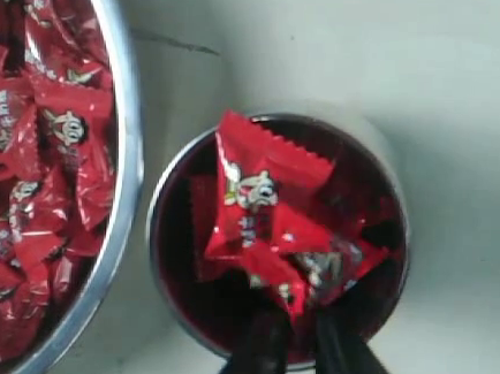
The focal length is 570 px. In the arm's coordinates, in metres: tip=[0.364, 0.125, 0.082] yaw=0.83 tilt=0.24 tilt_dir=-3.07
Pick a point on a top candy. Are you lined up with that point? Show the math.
Top candy: pixel (259, 219)
Spot straight below the gripper: (343, 235)
Gap right in the image ≈ -0.012 m
Gap up in the image ≈ 0.025 m
Image right, in the arm's axes = (cos(yaw), sin(yaw)) = (cos(0.83), sin(0.83)) = (0.675, 0.738)
Image up, in the arm's axes = (-sin(yaw), cos(yaw)) = (-0.738, 0.675)
Move = gap right × image right + gap up × image up = -0.012 × (0.675, 0.738) + 0.025 × (-0.738, 0.675) = (-0.027, 0.008) m
Goal = tip + move = (0.364, 0.125) + (-0.027, 0.008) = (0.337, 0.133) m
Distance to move = √((-0.027)² + 0.008²) = 0.028 m
Lined up (within 0.02 m)? 0.028 ≥ 0.02, so no
